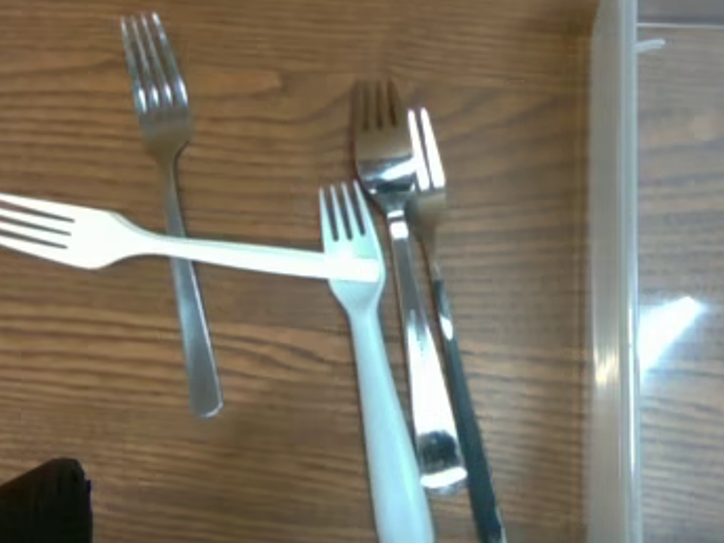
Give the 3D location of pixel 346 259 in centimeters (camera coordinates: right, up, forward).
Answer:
(-0.6, 0.5, 30.2)

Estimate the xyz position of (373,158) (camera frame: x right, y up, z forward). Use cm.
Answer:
(0.6, 5.1, 30.7)

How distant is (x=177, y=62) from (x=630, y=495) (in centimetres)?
27.7

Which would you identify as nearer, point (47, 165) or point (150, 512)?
point (150, 512)

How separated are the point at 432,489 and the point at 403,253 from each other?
0.10 m

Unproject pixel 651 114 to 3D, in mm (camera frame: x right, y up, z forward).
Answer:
(137, 74, 310)

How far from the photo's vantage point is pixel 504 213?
307 millimetres

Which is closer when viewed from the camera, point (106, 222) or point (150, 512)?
point (150, 512)

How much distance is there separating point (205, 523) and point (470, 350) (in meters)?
0.13

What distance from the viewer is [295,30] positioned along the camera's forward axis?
0.34 m

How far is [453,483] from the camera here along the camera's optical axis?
0.927 ft

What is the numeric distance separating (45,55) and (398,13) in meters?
0.17

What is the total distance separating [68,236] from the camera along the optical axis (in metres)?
0.32

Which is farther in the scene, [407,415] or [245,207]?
[245,207]

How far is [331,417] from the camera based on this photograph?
0.29 m

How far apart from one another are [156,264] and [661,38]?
0.857ft

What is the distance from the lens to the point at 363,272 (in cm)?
30.1

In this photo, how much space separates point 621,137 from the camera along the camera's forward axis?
8.34 inches

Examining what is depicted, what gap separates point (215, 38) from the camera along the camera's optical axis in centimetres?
33.9

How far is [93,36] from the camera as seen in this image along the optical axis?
1.133ft
